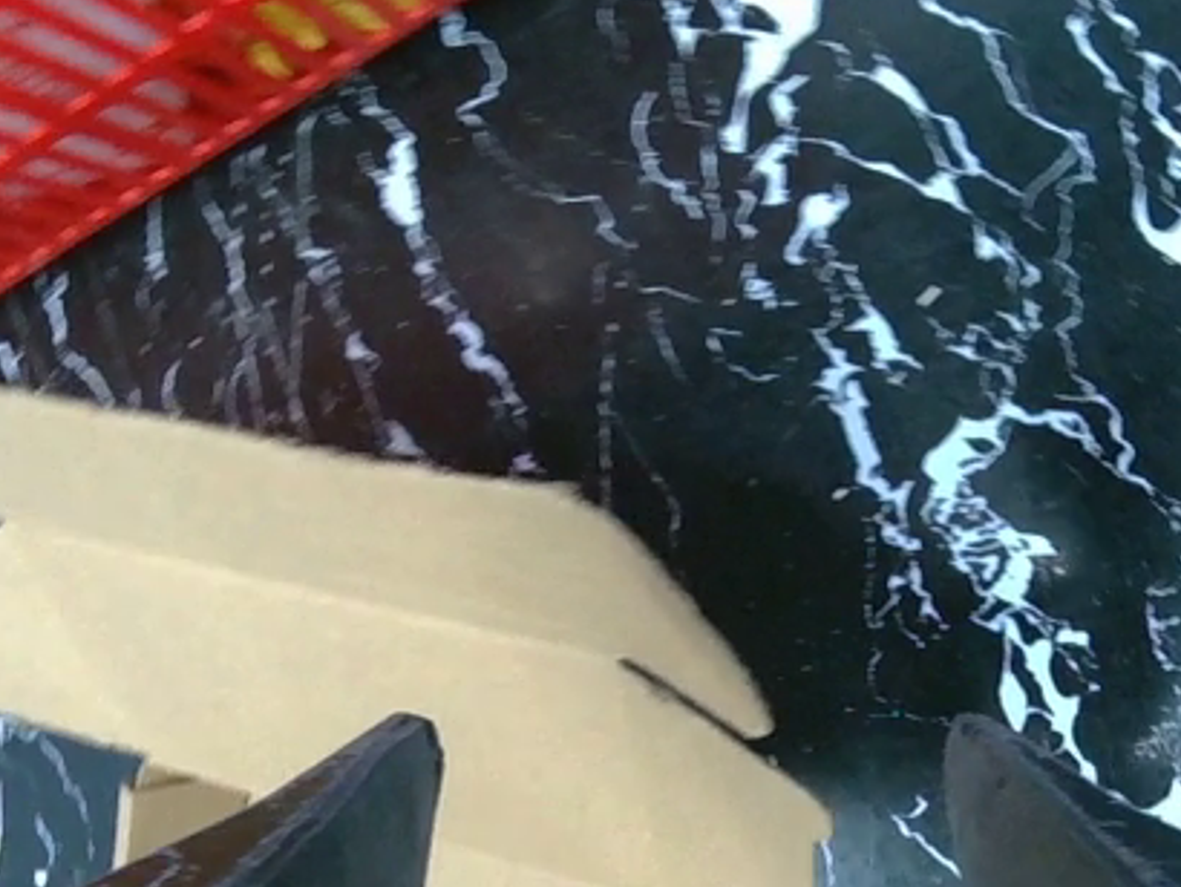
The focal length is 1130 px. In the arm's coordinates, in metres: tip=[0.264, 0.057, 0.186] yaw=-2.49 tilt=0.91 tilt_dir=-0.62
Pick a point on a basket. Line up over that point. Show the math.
Basket: at (1, 73)
Spot straight below the gripper: (927, 666)
Offset right in the picture ≈ -0.216 m
Offset up in the picture ≈ 0.154 m
Picture right, in the arm's axes = (cos(yaw), sin(yaw)) = (cos(-2.49), sin(-2.49)) = (-0.795, -0.606)
Picture up, in the arm's axes = (-sin(yaw), cos(yaw)) = (0.606, -0.795)
Move = offset right × picture right + offset up × picture up = -0.216 × (-0.795, -0.606) + 0.154 × (0.606, -0.795) = (0.265, 0.008) m
Target = tip + move = (0.264, 0.057) + (0.265, 0.008) = (0.529, 0.065) m
Length of the move = √(0.265² + 0.008²) = 0.265 m
Lined up before moving (within 0.02 m)? 0.265 ≥ 0.02, so no
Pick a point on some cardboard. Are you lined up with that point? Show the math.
Cardboard: at (200, 600)
Spot straight below the gripper: (927, 666)
Offset right in the picture ≈ -0.154 m
Offset up in the picture ≈ 0.019 m
Picture right, in the arm's axes = (cos(yaw), sin(yaw)) = (cos(-2.49), sin(-2.49)) = (-0.795, -0.606)
Picture up, in the arm's axes = (-sin(yaw), cos(yaw)) = (0.606, -0.795)
Move = offset right × picture right + offset up × picture up = -0.154 × (-0.795, -0.606) + 0.019 × (0.606, -0.795) = (0.134, 0.078) m
Target = tip + move = (0.264, 0.057) + (0.134, 0.078) = (0.398, 0.135) m
Length of the move = √(0.134² + 0.078²) = 0.155 m
Lined up (within 0.02 m)? 0.155 ≥ 0.02, so no
